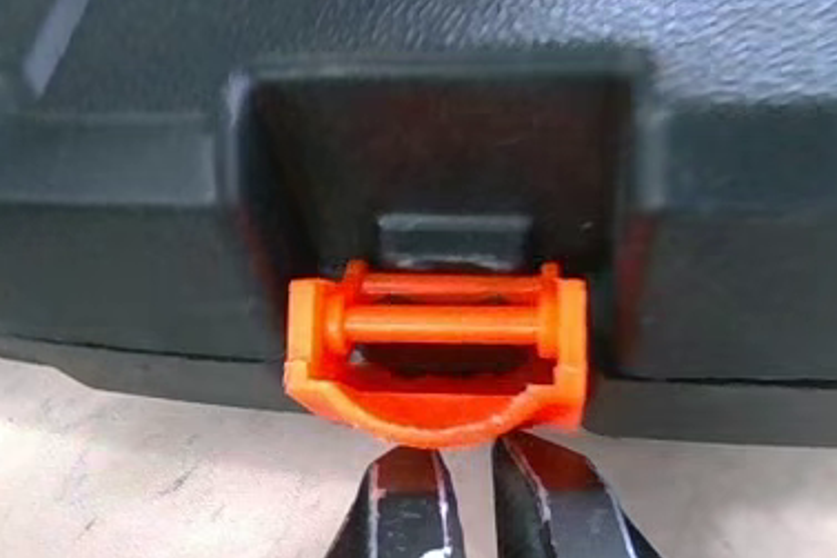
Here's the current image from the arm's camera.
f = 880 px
the small orange latch at pixel column 358, row 312 width (real) - 0.016 m.
the small orange latch at pixel column 358, row 312 end-to-end length - 0.026 m.
distance camera to the black tool case at pixel column 32, row 94 - 0.080 m.
